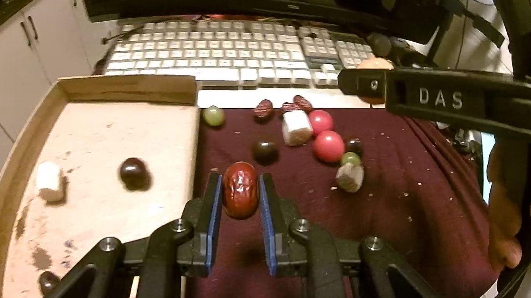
Prompt: If both sat the same distance from one lamp, which of the white keyboard at (248,55) or the dark fruit at (265,152) would cast the smaller shadow?
Response: the dark fruit

Prompt: Suppose the white keyboard at (248,55) and the dark fruit at (265,152) traded containers that were each made to measure. Which would end up with spare room, the dark fruit at (265,152) or the white keyboard at (248,55)?
Response: the dark fruit

